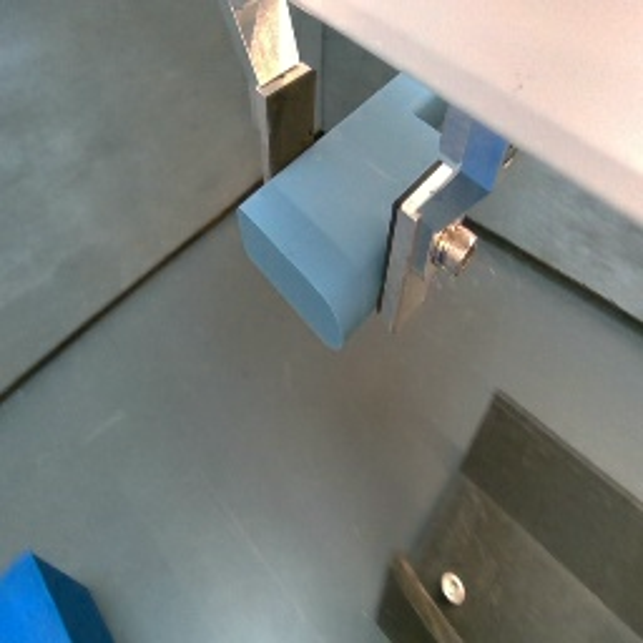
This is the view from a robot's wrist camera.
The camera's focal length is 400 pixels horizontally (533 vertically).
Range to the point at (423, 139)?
about 15.6 centimetres
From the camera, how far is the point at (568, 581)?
about 19.1 centimetres
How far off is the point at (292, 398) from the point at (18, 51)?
about 26.5 centimetres
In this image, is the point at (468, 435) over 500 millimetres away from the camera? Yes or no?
no
